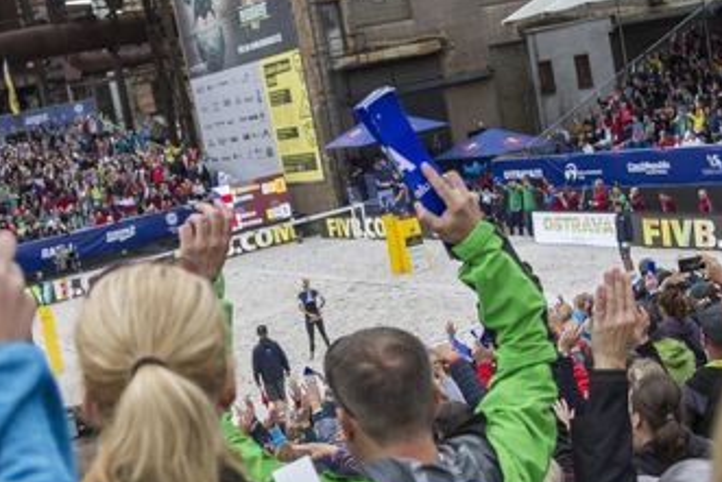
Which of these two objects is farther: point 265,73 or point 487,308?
point 265,73

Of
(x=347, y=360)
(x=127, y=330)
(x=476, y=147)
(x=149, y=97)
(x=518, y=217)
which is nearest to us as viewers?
(x=127, y=330)

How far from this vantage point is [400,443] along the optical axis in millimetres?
2603

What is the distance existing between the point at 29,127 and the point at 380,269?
1867 cm

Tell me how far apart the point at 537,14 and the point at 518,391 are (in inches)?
1160

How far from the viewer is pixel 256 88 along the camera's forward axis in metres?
36.6

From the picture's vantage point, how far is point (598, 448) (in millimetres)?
2582

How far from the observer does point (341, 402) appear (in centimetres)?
270

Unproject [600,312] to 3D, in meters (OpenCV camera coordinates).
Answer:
(0.67, 0.20, 3.04)

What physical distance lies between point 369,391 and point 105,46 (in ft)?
130

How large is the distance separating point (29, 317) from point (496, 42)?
1453 inches

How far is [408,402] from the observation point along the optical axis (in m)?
2.61

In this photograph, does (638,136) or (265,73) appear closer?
(638,136)

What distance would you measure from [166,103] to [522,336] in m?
41.8

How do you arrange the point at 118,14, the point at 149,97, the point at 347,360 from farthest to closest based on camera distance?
the point at 149,97, the point at 118,14, the point at 347,360

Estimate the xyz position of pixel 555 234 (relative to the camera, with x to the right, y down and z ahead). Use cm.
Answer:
(448, -13, 2523)

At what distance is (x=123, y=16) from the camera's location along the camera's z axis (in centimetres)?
3998

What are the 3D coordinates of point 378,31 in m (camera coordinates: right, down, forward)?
(0.55, -6.76, 35.55)

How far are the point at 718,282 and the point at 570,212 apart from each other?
51.9 ft

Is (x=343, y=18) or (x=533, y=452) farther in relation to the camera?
(x=343, y=18)

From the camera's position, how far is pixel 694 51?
35.0m

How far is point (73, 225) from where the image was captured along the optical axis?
35.4 meters

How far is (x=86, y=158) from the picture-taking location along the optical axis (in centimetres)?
3874
